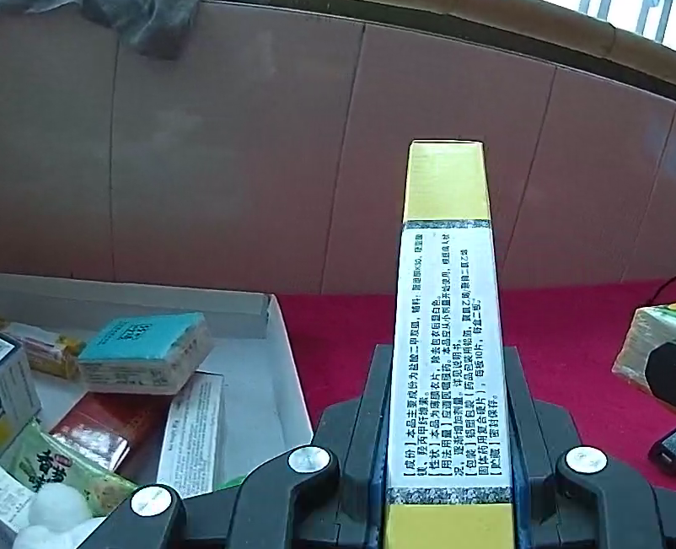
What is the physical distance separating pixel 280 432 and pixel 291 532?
27.2 cm

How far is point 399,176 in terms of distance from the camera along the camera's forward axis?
462 millimetres

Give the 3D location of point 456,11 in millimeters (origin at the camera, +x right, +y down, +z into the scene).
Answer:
(101, -243, 427)

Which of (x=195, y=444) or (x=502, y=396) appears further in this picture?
(x=195, y=444)

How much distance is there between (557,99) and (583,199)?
4.95 inches

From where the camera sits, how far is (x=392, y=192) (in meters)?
0.47

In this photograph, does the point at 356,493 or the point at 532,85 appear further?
the point at 532,85

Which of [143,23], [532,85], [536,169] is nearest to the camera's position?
[143,23]

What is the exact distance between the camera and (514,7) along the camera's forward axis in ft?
1.44

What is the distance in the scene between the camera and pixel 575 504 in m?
0.07

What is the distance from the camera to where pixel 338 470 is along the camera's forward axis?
0.271 ft

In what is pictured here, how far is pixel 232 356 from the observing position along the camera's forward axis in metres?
0.39

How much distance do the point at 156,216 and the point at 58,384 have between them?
16.8 centimetres

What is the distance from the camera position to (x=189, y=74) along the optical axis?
0.38 metres

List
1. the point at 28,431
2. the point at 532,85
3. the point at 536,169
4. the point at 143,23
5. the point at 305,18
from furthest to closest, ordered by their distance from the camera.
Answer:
the point at 536,169, the point at 532,85, the point at 305,18, the point at 143,23, the point at 28,431

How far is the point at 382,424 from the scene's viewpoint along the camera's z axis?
9.2 centimetres

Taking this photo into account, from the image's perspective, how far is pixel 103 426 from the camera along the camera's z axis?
0.900 ft

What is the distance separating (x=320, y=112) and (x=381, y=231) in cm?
12.8

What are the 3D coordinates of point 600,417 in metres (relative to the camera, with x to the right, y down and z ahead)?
(0.208, 0.121, 0.373)

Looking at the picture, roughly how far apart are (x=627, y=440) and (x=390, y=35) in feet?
1.26

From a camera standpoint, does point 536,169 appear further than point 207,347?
Yes

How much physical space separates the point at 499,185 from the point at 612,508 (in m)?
0.46

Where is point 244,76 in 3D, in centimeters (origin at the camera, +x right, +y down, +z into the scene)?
(-7.9, -15.4, 38.8)
